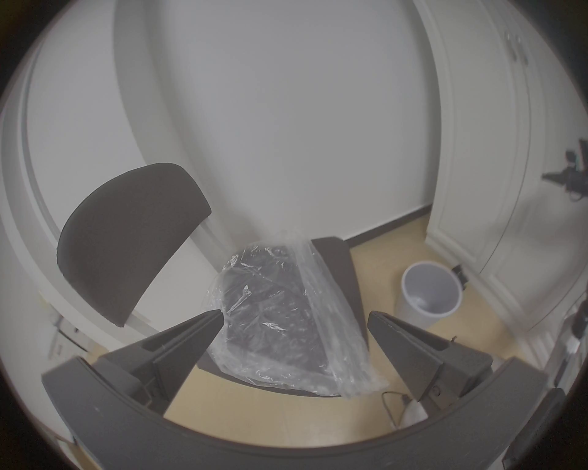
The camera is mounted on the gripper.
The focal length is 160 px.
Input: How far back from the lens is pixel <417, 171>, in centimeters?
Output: Pixel <417, 171> sits about 76.5 cm away.
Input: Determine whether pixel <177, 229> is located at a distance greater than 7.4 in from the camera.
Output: Yes
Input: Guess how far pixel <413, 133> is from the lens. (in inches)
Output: 24.7 in.
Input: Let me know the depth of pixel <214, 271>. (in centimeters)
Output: 48.4 cm.
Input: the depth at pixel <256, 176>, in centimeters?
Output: Close to 61.7 cm.
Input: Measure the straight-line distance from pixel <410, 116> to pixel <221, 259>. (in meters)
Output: About 1.088 m, straight-line.
